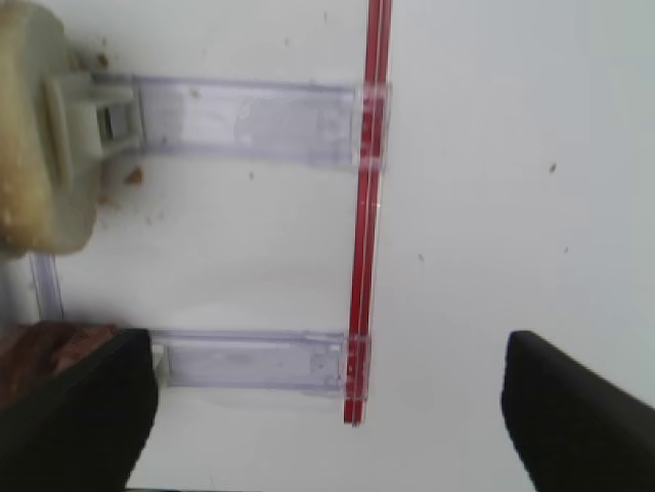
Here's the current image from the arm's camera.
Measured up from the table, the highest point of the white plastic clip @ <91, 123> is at 6.4 cm.
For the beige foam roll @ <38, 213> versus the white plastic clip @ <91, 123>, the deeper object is the white plastic clip.
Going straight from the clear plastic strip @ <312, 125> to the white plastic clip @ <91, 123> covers 9.4 cm.
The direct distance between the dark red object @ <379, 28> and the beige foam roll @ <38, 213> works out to 15.4 cm.
